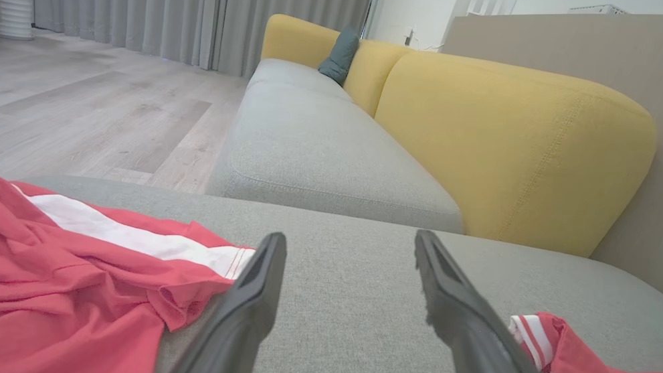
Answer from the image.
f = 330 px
Prompt: Camera distance of the surface at <458, 13>?
Response: 1.77 meters

Prompt: For the surface at <620, 233> and the surface at <234, 25>, which is farther from the camera?
Response: The surface at <234, 25>

Prompt: Find the distance between the surface at <297, 258> and the camera.
Response: 0.34 meters

Prompt: With the surface at <235, 256> as zero, what's the depth of the surface at <109, 51>?
Response: 2.77 meters

